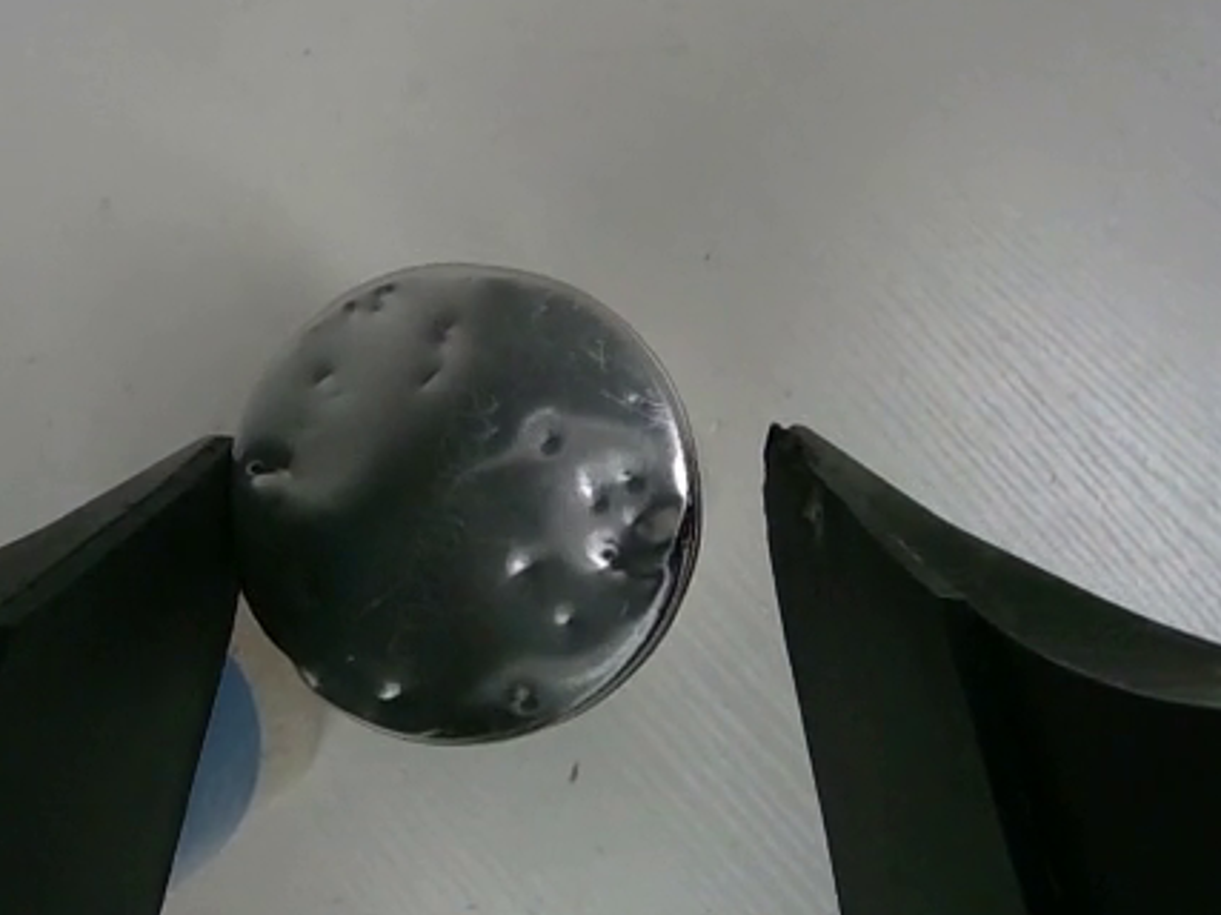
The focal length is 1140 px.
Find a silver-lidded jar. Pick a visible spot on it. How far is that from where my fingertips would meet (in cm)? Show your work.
Where the fingertips would meet: at (506, 455), depth ~ 14.9 cm
Silver-lidded jar: at (467, 478), depth ~ 13.2 cm
Forward = object depth - fingertip depth = 13.2 - 14.9 = -1.7 cm
Right of the fingertips ~ -0.4 cm
Down from the fingertips ~ 0.1 cm
Distance = sqrt(forward**2 + right**2 + down**2) = sqrt((-1.7)**2 + (-0.4)**2 + 0.1**2) = 1.7 cm
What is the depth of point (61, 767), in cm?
9.3
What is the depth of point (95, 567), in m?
0.100
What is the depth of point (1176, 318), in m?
0.264
